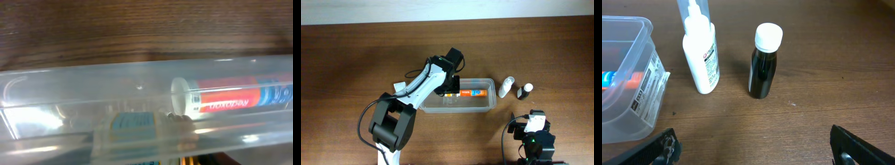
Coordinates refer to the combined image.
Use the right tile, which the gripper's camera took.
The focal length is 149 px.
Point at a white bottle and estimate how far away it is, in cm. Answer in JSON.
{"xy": [700, 59], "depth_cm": 17.8}
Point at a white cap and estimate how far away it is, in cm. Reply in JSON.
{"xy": [768, 37], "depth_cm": 16.1}
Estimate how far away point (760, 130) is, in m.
0.209
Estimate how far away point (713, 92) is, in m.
0.243
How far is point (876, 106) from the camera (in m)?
0.245
